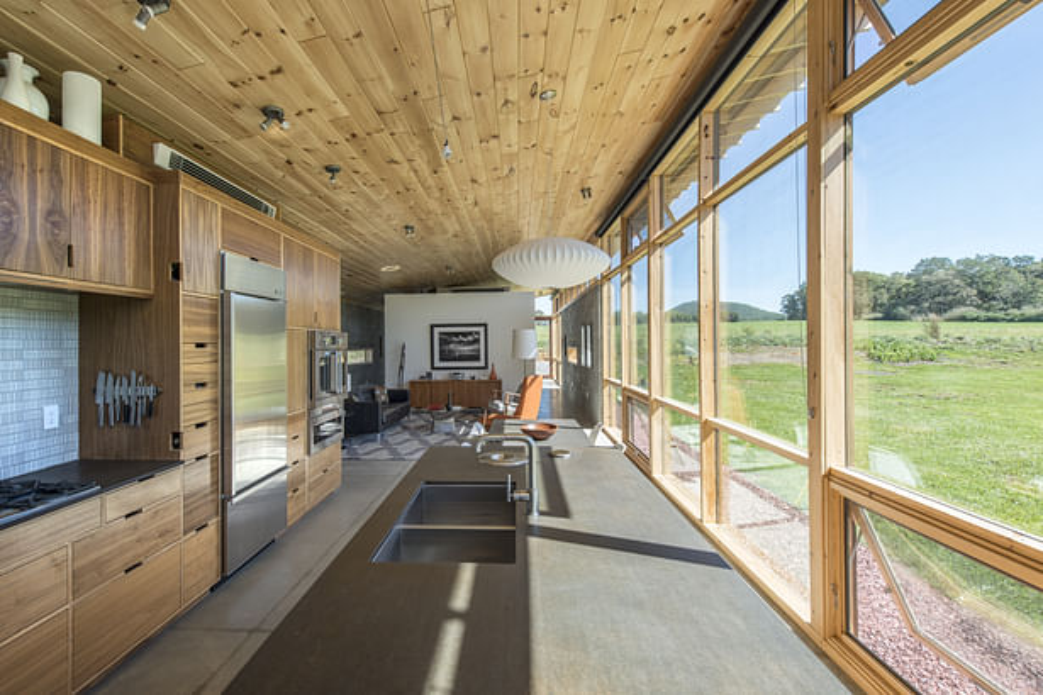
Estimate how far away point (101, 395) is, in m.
2.168
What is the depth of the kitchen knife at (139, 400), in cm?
218.0
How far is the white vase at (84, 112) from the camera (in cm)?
191.3
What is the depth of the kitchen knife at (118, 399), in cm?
217.4
